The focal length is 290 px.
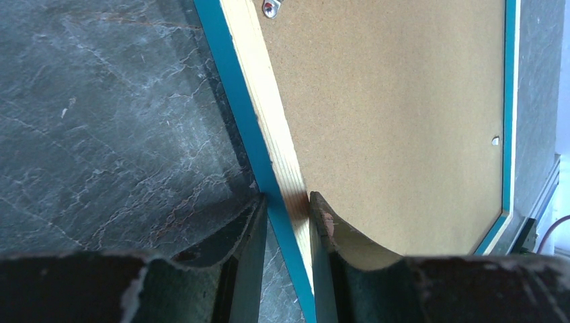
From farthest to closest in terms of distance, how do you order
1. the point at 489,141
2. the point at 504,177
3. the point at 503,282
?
the point at 504,177, the point at 489,141, the point at 503,282

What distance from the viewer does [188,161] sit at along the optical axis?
0.412 feet

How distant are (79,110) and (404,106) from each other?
0.625 feet

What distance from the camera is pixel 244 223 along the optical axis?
100 mm

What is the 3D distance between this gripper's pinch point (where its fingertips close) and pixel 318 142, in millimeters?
36

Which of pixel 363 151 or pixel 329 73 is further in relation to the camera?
pixel 363 151

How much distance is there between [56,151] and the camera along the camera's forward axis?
97 millimetres

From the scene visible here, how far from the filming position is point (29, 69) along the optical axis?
0.090 meters

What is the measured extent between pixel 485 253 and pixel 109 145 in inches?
15.79

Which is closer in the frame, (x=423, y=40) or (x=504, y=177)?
(x=423, y=40)

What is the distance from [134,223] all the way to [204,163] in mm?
37

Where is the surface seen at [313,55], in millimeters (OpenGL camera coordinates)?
(12, 55, -149)

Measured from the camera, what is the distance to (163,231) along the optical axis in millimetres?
123

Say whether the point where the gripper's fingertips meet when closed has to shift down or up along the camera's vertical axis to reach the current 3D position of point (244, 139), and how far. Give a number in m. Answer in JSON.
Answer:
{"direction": "up", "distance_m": 0.029}

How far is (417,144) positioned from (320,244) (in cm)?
16.9

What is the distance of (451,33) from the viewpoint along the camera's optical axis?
23.5cm

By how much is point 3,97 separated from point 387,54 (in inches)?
7.35

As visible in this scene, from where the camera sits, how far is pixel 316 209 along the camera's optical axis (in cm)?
11.5

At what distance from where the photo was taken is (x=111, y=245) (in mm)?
112

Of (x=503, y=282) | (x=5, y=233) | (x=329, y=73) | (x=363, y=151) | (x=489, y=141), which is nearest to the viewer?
(x=503, y=282)

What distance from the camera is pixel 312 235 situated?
115mm

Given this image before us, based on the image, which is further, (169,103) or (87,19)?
(169,103)

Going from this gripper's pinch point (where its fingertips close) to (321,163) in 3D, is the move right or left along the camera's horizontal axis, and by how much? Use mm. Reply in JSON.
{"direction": "right", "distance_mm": 20}

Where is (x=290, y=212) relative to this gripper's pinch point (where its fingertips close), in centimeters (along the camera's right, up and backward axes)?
(0.2, -0.6, 0.5)

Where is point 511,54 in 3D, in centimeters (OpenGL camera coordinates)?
(24.2, 11.8, -31.4)

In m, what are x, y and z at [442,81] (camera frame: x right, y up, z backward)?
(0.125, 0.066, -0.236)

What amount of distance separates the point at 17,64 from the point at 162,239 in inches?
3.06
